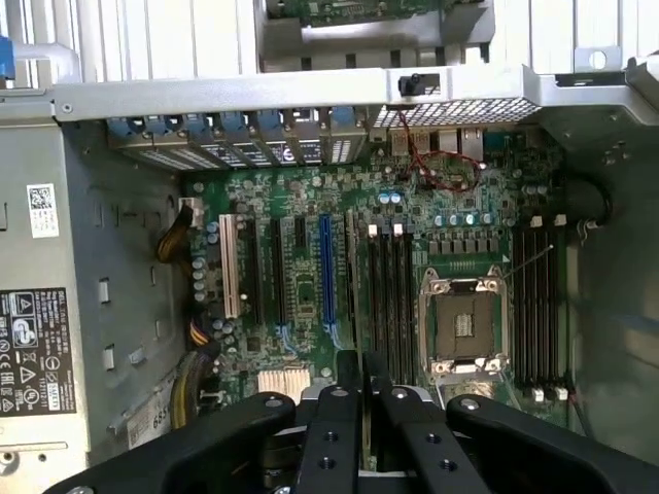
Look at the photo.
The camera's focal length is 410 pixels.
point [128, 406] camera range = 10 inches
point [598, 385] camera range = 12 inches
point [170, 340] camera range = 12 inches
